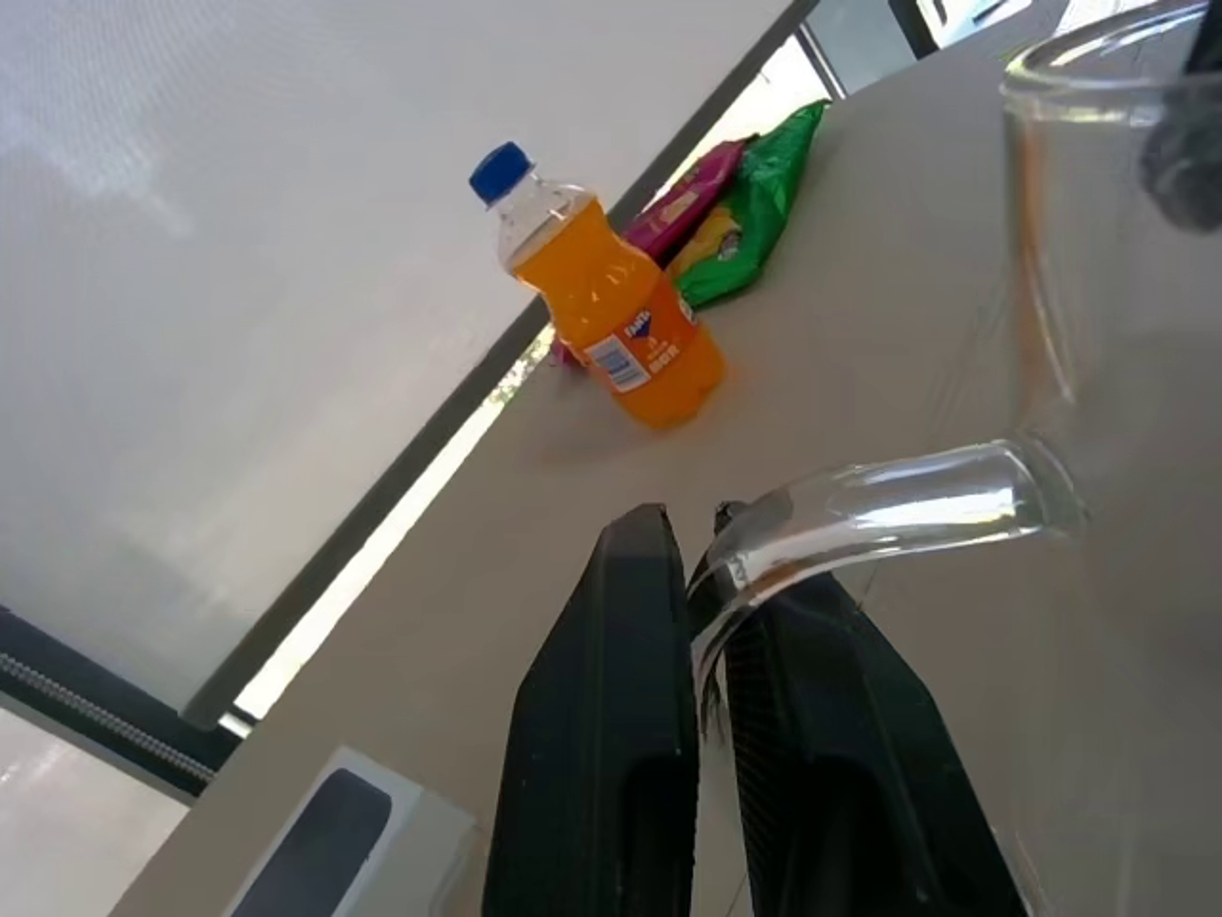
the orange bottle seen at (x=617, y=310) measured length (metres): 0.157
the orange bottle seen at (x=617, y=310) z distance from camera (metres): 0.359
